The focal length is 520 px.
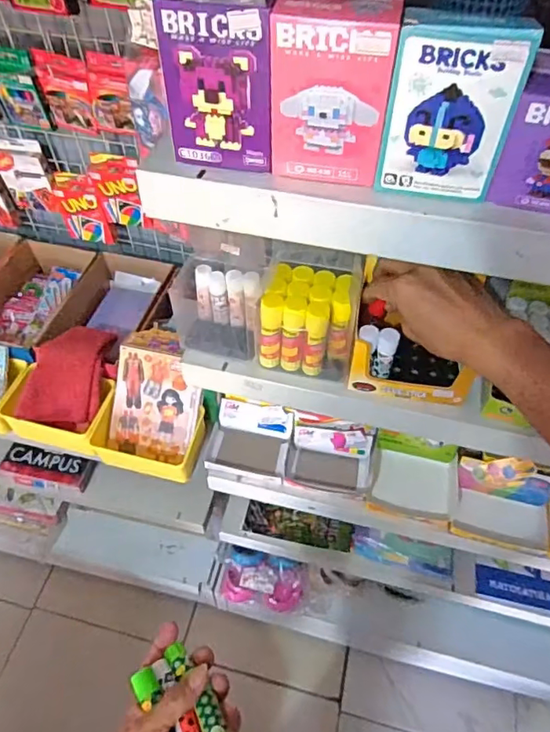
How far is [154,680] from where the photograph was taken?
47.9 cm

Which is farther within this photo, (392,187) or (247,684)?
(247,684)

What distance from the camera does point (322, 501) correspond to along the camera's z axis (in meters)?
0.823

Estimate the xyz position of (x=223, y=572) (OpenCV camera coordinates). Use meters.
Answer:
(-0.119, 0.474, 1.231)

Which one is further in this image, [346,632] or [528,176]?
[346,632]

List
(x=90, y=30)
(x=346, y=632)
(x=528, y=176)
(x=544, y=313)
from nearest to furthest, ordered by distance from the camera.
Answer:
(x=528, y=176) < (x=544, y=313) < (x=90, y=30) < (x=346, y=632)

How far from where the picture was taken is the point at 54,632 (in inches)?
54.00

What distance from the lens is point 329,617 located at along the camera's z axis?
121.4 centimetres

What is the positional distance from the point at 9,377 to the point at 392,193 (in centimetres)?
73.5

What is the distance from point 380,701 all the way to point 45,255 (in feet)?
4.107

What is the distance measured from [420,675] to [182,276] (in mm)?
1179

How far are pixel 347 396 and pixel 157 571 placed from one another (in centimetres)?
93.2

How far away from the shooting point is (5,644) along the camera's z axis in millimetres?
1338

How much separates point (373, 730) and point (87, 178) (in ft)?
4.346

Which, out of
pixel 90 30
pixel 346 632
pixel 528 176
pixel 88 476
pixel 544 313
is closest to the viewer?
pixel 528 176

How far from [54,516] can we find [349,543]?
73.5 centimetres

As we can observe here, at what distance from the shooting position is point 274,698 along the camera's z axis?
127.9 cm

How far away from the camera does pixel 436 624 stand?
1184 millimetres

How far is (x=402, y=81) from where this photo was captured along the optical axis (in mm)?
326

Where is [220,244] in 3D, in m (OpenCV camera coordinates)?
(-0.059, -0.133, 0.564)

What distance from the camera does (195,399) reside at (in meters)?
0.822

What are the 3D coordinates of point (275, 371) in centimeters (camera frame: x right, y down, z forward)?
(0.1, 0.5, 59.7)

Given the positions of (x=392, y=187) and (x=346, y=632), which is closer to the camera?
(x=392, y=187)
